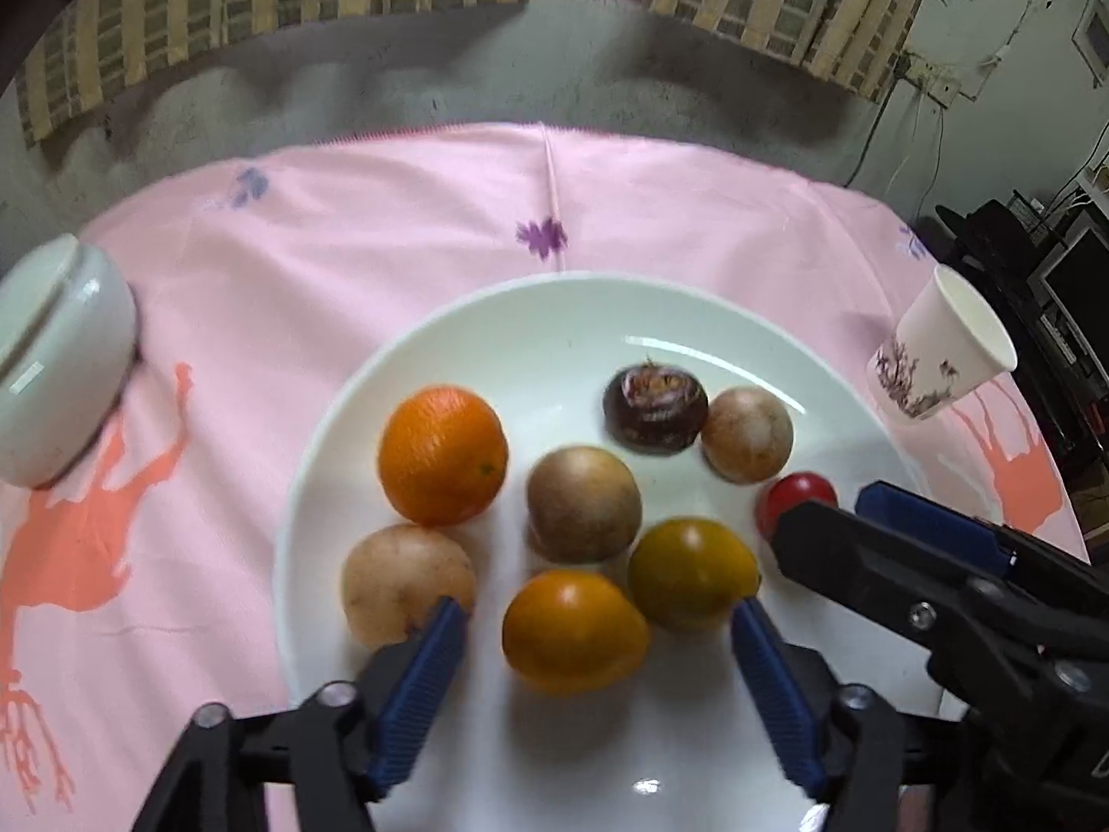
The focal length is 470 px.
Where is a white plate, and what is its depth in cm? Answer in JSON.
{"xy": [596, 798], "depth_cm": 13.1}
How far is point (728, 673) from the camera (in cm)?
16.0
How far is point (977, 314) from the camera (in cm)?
20.7
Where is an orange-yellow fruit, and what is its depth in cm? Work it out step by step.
Location: (572, 633)
Opposite edges: (520, 676), (623, 591)
Apparent size = sqrt((623 - 520)^2 + (676 - 591)^2) = 134 px
Physical size ≈ 3.6 cm
Depth = focal length * physical size / apparent size = 470 * 3.6 / 134 = 12.6 cm
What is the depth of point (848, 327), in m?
0.273
